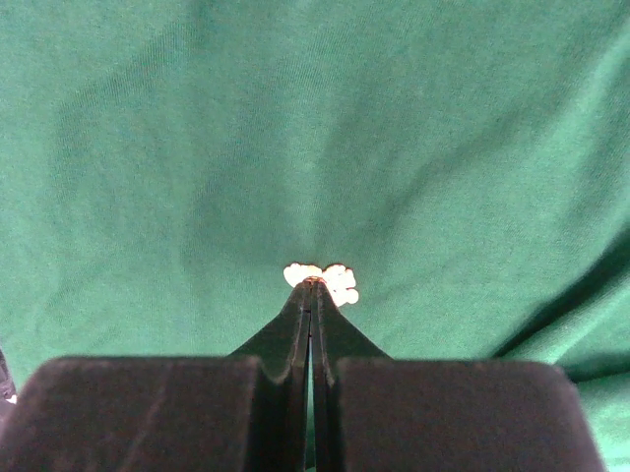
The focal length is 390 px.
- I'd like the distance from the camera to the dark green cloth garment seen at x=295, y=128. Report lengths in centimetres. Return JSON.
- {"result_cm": 12.9}
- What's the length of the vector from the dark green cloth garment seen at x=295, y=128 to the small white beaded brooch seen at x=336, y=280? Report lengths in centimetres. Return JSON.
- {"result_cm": 6.4}
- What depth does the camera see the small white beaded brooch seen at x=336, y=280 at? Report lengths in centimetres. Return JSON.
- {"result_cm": 15.9}
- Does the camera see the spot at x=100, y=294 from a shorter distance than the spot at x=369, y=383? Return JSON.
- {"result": false}
